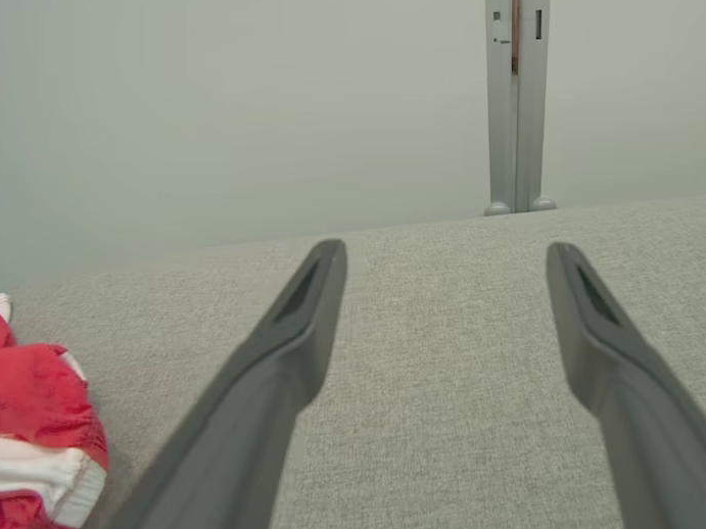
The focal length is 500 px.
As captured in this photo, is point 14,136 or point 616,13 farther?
point 14,136

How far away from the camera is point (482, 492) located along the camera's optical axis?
202mm

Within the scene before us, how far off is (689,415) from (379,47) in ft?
2.046

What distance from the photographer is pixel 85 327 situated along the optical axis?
0.364 meters

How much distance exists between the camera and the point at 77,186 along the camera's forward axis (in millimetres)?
737

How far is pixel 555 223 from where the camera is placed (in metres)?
0.390

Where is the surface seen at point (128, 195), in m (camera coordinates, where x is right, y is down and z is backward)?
(-0.312, -0.099, -0.741)

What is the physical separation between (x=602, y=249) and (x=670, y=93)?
44.0 cm

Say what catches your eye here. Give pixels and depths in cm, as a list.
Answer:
- grey post [531,85]: 62.3 cm

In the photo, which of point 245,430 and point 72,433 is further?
point 72,433

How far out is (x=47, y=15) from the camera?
24.42 inches

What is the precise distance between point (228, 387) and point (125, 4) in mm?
674

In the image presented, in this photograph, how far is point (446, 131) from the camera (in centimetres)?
66.3

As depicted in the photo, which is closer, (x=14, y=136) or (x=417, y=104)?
(x=417, y=104)

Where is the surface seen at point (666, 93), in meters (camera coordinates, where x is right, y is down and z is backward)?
(0.428, -0.234, -0.612)

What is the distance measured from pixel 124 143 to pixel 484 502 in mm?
668

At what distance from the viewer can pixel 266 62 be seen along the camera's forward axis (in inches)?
24.89

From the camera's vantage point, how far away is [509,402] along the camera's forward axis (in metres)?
0.234
